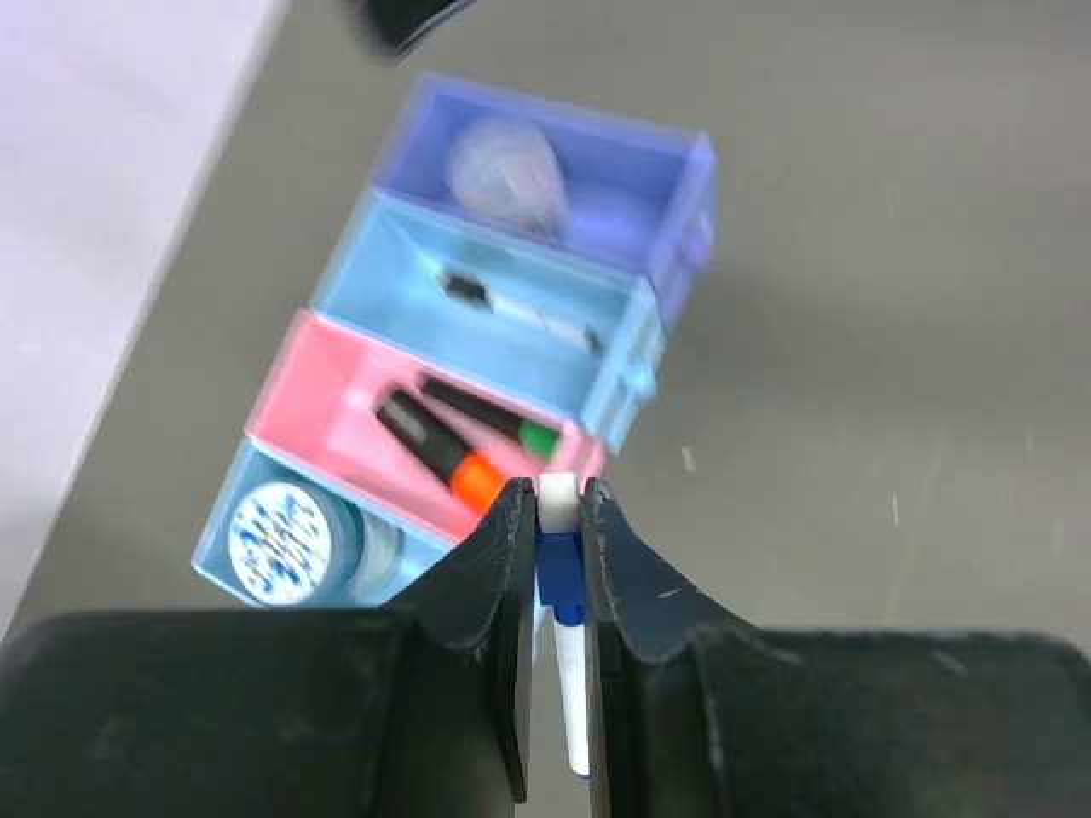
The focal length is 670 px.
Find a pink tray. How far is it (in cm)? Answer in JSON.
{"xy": [312, 418], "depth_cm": 39.6}
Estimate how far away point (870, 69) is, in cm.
38.2
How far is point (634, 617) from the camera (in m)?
0.075
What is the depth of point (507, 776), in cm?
8.2
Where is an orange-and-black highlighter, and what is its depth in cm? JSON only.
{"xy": [474, 481], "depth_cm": 37.2}
